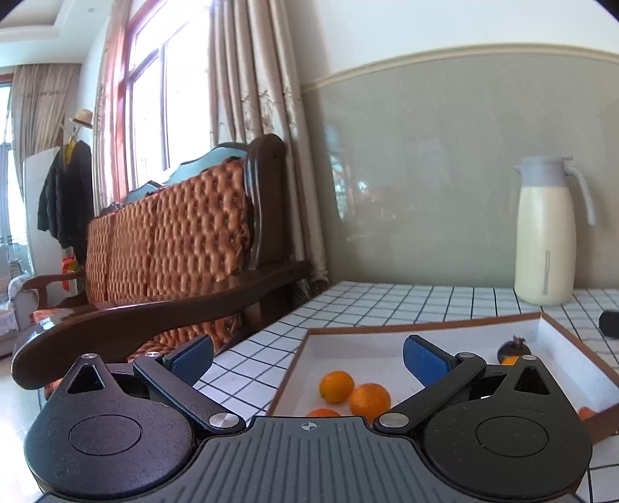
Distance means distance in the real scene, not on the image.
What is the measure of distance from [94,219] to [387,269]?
5.824ft

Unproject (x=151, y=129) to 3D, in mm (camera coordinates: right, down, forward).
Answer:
(-1011, -884, 1504)

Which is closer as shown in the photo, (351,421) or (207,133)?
(351,421)

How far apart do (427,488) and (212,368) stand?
396 millimetres

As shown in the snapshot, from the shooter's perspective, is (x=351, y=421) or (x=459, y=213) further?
(x=459, y=213)

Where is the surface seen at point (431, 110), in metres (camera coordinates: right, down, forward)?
(0.291, -0.376, 0.574)

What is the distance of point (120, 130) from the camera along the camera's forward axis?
156.7cm

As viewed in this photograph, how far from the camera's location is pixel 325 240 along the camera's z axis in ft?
2.691

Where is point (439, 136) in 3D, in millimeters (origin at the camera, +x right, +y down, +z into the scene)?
(305, -311, 584)

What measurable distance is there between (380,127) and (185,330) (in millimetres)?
777

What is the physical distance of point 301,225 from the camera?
78.1cm

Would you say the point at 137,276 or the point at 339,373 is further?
the point at 137,276

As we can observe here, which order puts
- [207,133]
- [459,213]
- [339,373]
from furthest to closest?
[207,133] > [459,213] > [339,373]

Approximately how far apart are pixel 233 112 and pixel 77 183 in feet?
5.701

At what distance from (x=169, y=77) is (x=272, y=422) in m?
1.809

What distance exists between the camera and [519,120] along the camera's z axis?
1.519ft

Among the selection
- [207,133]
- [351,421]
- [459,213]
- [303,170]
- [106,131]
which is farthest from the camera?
[106,131]

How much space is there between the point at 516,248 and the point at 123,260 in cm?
140.0

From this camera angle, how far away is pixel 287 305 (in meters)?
0.731

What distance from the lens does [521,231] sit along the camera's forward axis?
1.445 ft

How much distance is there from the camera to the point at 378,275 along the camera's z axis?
0.754 metres

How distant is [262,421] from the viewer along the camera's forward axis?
61mm

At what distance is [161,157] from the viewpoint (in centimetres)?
134.8
